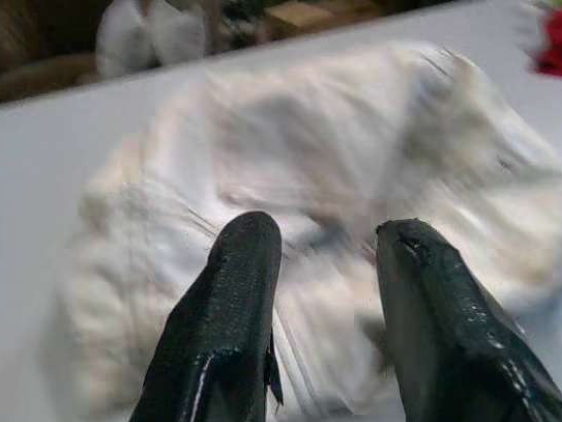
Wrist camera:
**Question:** Identify whichever of point (295, 85) and point (249, 332) lies farther from the camera. Reply in plain English.
**Answer:** I think point (295, 85).

**Question:** Where along the depth axis is point (501, 320), counting from the camera? No need to be exact. Reply in plain English.
**Answer:** Somewhere near 62 mm.

**Question:** Along the viewing direction, how far away is point (241, 234)? No need to be exact. Reply in plain English.
**Answer:** Roughly 83 mm.

